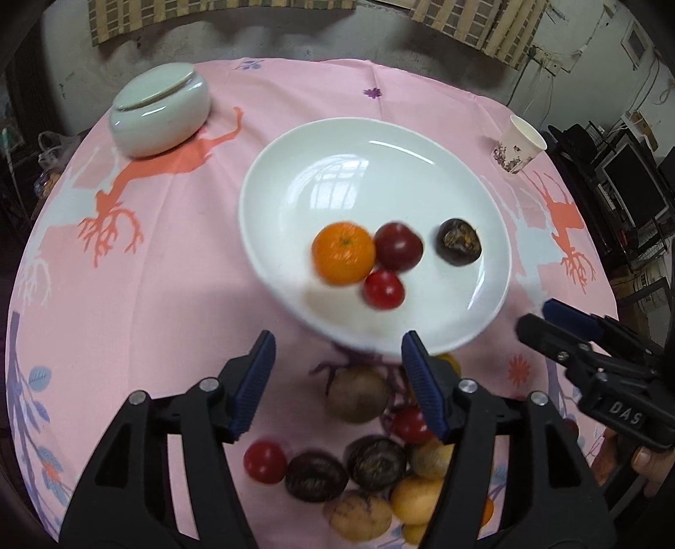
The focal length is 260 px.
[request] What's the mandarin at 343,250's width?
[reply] 44 millimetres
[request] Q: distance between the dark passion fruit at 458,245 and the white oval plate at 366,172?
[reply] 120 millimetres
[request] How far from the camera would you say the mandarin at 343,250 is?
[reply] 171 millimetres
